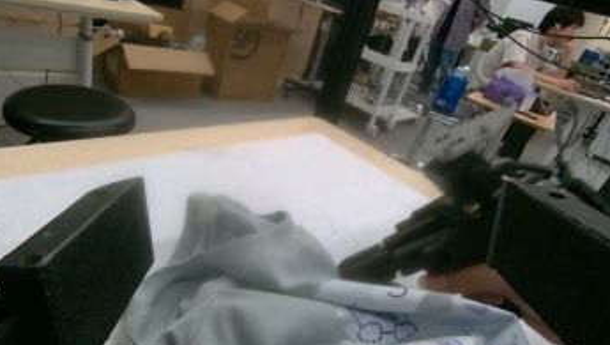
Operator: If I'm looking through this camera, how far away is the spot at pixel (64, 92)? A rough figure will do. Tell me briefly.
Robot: Around 1.0 m.
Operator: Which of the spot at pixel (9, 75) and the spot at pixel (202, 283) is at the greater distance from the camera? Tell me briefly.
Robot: I think the spot at pixel (9, 75).
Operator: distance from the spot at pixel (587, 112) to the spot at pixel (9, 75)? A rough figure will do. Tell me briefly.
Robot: That's roughly 3.5 m.
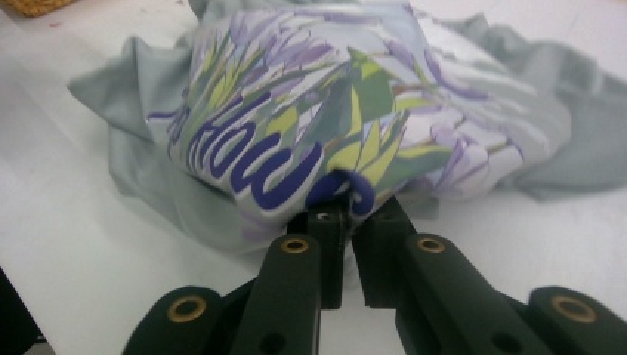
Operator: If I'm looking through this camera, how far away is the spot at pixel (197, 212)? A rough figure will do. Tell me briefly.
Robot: Around 0.2 m.
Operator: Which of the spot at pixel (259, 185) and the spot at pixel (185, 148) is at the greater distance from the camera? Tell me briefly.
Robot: I think the spot at pixel (185, 148).
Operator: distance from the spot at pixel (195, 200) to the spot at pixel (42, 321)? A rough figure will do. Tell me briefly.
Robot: That's roughly 0.1 m.
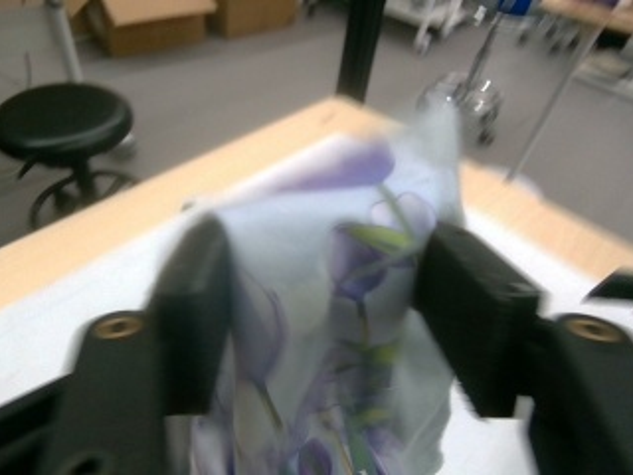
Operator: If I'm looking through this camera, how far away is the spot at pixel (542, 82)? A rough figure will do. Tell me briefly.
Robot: Around 2.5 m.
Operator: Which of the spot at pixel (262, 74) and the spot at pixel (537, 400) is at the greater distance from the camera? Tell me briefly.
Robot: I think the spot at pixel (262, 74).
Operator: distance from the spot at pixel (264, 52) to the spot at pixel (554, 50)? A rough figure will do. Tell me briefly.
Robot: That's roughly 1.9 m.
